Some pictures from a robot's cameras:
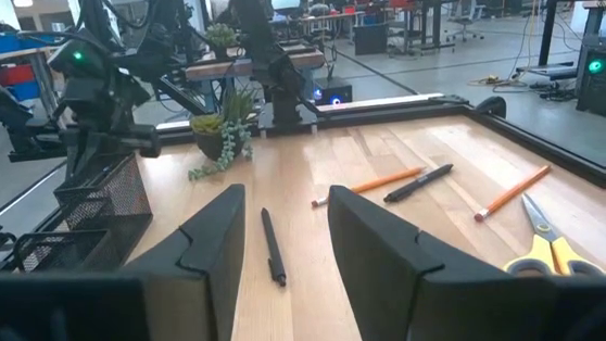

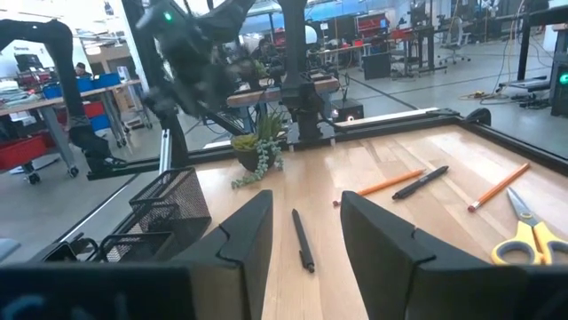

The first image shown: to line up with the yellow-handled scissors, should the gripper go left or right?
right
